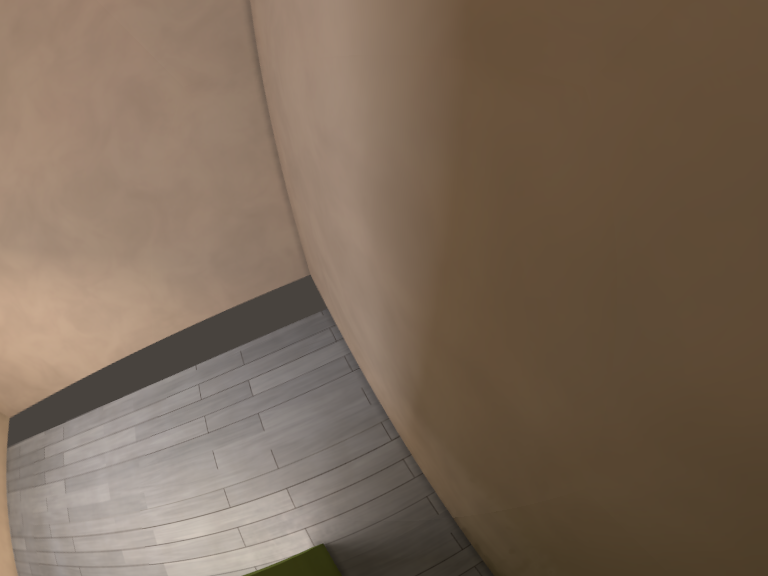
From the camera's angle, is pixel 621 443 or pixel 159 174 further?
pixel 159 174

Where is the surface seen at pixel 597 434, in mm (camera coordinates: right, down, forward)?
(221, 152, 226)

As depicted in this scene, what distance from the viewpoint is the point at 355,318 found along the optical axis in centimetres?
119.7

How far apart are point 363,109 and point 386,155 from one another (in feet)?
0.308

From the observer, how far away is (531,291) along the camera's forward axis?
26.6 centimetres

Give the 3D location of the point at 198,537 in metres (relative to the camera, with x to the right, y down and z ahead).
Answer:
(-1.025, 1.379, 0.995)

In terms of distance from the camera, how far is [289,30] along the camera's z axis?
1.829 feet

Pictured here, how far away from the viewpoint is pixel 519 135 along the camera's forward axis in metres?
0.202

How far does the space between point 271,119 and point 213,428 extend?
1801 millimetres

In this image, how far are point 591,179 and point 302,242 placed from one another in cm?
192.4

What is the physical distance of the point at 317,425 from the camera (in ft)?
4.933

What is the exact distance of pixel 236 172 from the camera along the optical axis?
1453 millimetres

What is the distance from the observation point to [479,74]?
7.99 inches

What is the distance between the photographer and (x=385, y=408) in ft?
4.916

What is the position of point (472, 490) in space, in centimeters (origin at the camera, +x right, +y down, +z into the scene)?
(25.1, 57.5, 68.3)

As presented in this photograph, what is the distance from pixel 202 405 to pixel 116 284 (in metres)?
0.992

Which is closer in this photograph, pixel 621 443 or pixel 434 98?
pixel 621 443

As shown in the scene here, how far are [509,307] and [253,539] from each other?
169.0 cm

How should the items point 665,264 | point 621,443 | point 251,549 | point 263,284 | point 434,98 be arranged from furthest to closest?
point 263,284 > point 251,549 > point 434,98 > point 621,443 > point 665,264

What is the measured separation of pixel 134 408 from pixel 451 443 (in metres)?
2.168

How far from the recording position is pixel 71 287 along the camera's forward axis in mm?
1178

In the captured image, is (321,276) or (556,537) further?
(321,276)

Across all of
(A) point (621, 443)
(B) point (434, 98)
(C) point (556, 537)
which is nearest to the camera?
(A) point (621, 443)
